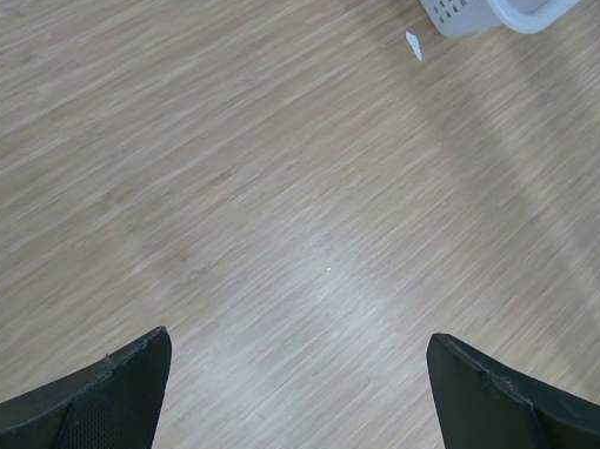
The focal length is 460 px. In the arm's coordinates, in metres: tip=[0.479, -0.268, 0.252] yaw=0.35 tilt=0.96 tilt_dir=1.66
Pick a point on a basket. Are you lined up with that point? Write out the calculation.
Basket: at (457, 14)
Where the gripper would land if lowered vertically: (203, 314)
Offset right in the picture ≈ 0.207 m
Offset up in the picture ≈ 0.258 m
Picture right, in the arm's axes = (cos(yaw), sin(yaw)) = (cos(0.35), sin(0.35)) = (0.939, 0.343)
Picture up, in the arm's axes = (-sin(yaw), cos(yaw)) = (-0.343, 0.939)
Move = offset right × picture right + offset up × picture up = 0.207 × (0.939, 0.343) + 0.258 × (-0.343, 0.939) = (0.106, 0.313) m
New position = tip + move = (0.479, -0.268) + (0.106, 0.313) = (0.585, 0.045) m
Length of the move = √(0.106² + 0.313²) = 0.330 m
Lined up (within 0.02 m)? 0.330 ≥ 0.02, so no
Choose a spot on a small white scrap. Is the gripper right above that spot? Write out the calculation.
Small white scrap: at (412, 38)
Where the gripper would land if lowered vertically: (203, 314)
Offset right in the picture ≈ 0.191 m
Offset up in the picture ≈ 0.258 m
Picture right, in the arm's axes = (cos(yaw), sin(yaw)) = (cos(0.35), sin(0.35)) = (0.939, 0.343)
Picture up, in the arm's axes = (-sin(yaw), cos(yaw)) = (-0.343, 0.939)
Move = offset right × picture right + offset up × picture up = 0.191 × (0.939, 0.343) + 0.258 × (-0.343, 0.939) = (0.091, 0.308) m
New position = tip + move = (0.479, -0.268) + (0.091, 0.308) = (0.570, 0.040) m
Length of the move = √(0.091² + 0.308²) = 0.321 m
Lined up (within 0.02 m)? 0.321 ≥ 0.02, so no
